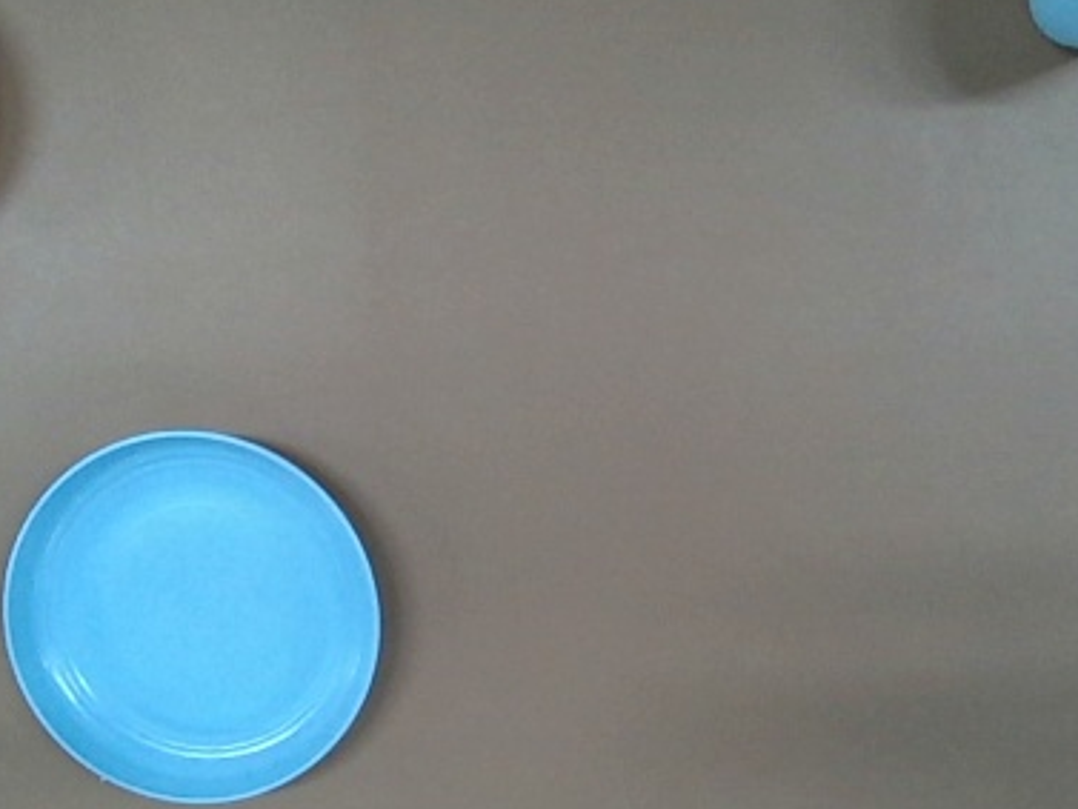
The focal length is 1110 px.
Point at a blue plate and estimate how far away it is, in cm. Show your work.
Location: (193, 601)
Edges: (4, 617), (378, 617)
Size in the image = 378 - 4 = 374 px
Actual size ~ 19.8 cm
Depth = focal length * actual size / size in the image = 1110 * 19.8 / 374 = 58.8 cm
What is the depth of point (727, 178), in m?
0.56
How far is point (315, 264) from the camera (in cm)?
57.1
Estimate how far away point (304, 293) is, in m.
0.57
